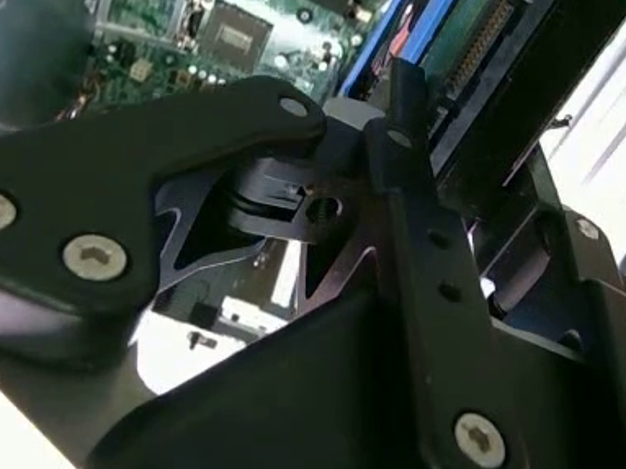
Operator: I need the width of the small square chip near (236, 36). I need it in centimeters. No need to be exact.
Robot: 4 centimeters
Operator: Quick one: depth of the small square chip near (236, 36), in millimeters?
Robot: 454 millimeters
